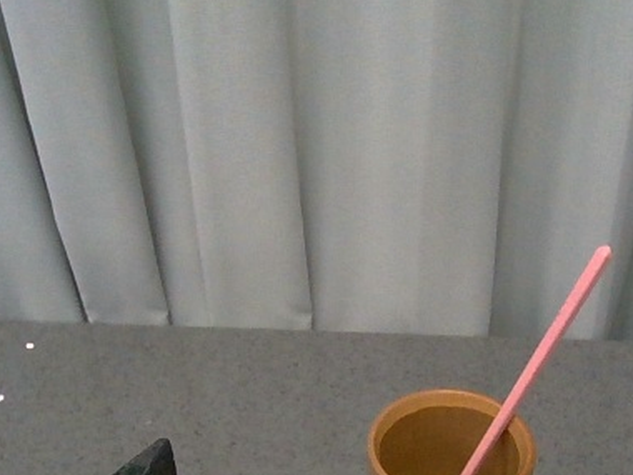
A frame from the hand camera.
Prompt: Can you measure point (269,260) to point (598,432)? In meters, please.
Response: ~0.32 m

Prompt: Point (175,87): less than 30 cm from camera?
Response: no

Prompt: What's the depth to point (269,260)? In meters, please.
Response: ~0.61 m

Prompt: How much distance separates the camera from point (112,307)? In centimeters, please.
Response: ~66 cm

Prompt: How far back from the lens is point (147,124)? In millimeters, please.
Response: ~593 mm

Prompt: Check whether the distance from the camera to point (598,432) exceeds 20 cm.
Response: yes

